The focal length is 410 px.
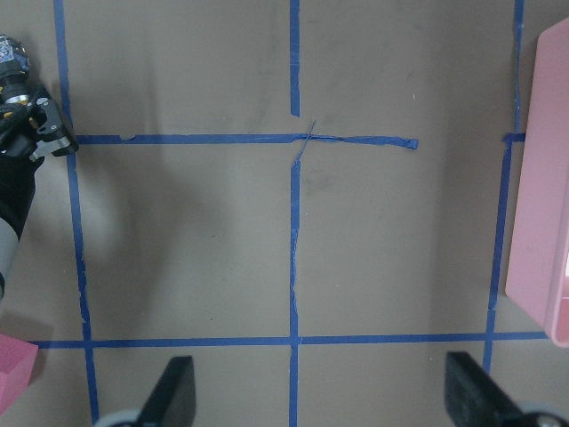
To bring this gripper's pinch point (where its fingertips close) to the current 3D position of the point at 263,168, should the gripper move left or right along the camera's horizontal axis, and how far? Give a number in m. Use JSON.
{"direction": "left", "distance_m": 0.037}

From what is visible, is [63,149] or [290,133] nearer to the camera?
[63,149]

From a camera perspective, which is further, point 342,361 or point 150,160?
point 342,361

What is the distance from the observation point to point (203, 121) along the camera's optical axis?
0.443 m

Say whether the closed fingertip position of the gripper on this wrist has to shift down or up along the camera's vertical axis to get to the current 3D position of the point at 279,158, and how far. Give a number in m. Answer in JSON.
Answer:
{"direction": "up", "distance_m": 0.120}

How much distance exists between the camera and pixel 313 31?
0.430 meters

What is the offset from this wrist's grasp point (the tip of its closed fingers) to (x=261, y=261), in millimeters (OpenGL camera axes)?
(-40, 4, -312)

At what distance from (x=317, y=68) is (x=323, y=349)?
321mm

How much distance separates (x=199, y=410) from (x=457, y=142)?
1.432 feet

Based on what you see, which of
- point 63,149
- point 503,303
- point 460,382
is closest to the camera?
point 460,382

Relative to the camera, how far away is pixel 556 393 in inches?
20.18

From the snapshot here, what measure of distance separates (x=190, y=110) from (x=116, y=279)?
209mm

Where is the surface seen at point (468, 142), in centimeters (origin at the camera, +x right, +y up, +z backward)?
(20.2, 8.0, -45.5)

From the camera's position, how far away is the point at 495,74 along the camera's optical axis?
17.42 inches

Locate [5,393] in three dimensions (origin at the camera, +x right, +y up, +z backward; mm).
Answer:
(-299, -190, -436)

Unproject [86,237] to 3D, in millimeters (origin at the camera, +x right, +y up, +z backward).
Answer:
(-223, -26, -462)

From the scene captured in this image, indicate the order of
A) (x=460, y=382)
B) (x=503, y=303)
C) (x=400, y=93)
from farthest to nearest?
(x=503, y=303) > (x=400, y=93) > (x=460, y=382)

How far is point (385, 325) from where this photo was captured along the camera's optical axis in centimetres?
49.0

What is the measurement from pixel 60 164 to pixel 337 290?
0.339 meters

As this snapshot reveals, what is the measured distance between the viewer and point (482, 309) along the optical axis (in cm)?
49.0

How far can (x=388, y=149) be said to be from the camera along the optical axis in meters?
0.454

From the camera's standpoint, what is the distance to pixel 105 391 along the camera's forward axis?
496 mm

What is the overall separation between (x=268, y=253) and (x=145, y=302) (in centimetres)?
15.3

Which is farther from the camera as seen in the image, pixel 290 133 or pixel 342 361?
pixel 342 361

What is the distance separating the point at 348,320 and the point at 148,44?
0.376 metres

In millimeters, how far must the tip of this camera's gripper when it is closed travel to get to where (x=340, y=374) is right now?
369

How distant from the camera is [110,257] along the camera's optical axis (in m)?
0.467
